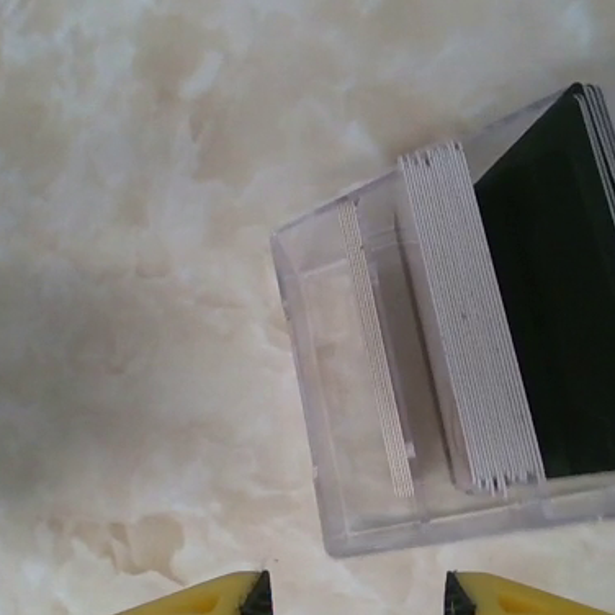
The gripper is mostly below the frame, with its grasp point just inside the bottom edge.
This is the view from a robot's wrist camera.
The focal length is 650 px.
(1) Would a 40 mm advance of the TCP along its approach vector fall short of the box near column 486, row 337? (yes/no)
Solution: yes
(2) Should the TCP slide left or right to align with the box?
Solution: right
